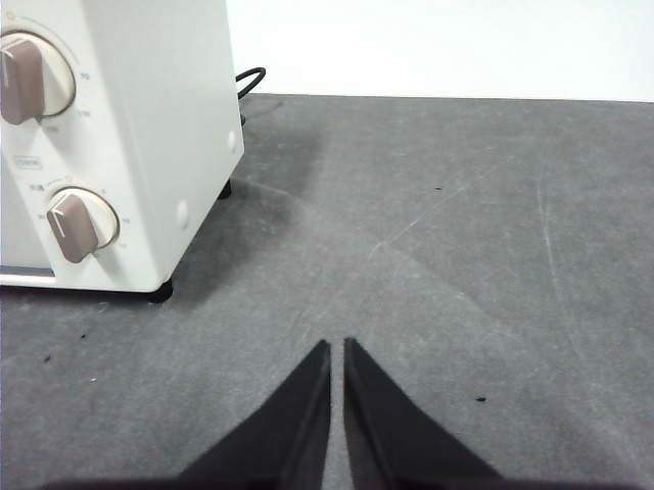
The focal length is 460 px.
Depth to the point at <409, 346>, please. In metres, please. 0.273 meters
What distance is the point at <231, 443> from the camera at, in metres? 0.074 meters
Roughly how far is the point at <118, 309> from the point at <231, 443> in the actual scene, in metres? 0.257 meters
Who's farther from the camera here, the point at <281, 421> or the point at <118, 309>? The point at <118, 309>
which of the point at <214, 207> and the point at <566, 361> does the camera see from farther away The point at <214, 207>
Is the point at <315, 74> more than 2 meters from where the picture was taken? No
